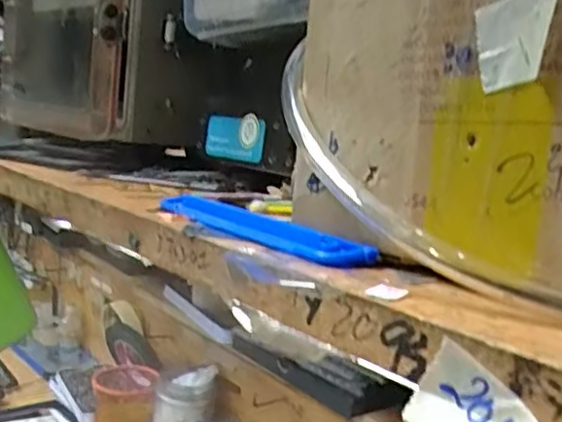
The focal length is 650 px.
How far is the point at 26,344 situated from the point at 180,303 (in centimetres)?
44.0

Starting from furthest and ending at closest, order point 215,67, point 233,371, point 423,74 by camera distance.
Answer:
point 233,371
point 215,67
point 423,74

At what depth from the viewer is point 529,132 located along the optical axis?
17.4 cm

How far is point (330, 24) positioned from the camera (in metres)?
0.23

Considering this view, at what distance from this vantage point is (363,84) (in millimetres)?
218

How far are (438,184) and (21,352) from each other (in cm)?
103.0

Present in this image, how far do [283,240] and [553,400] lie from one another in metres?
0.11

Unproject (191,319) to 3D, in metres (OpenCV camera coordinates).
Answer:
(-0.105, 0.126, 0.750)

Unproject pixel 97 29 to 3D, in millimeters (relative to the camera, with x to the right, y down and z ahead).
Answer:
(-122, -121, 433)

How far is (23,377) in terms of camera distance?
0.99 meters

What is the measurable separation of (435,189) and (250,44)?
0.715 feet

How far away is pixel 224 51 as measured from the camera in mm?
411

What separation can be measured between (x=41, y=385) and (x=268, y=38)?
0.78 meters

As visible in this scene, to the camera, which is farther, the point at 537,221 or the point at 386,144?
the point at 386,144

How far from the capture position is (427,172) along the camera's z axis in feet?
0.65

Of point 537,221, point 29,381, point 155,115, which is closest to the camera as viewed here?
point 537,221

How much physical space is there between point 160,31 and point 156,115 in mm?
67

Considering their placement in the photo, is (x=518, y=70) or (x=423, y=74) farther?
(x=423, y=74)

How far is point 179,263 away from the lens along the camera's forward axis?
9.76 inches

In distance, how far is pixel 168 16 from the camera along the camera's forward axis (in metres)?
0.42

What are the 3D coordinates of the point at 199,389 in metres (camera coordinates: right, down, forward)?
(-0.098, 0.215, 0.776)

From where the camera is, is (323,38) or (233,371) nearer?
(323,38)

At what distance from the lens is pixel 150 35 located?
43.3cm
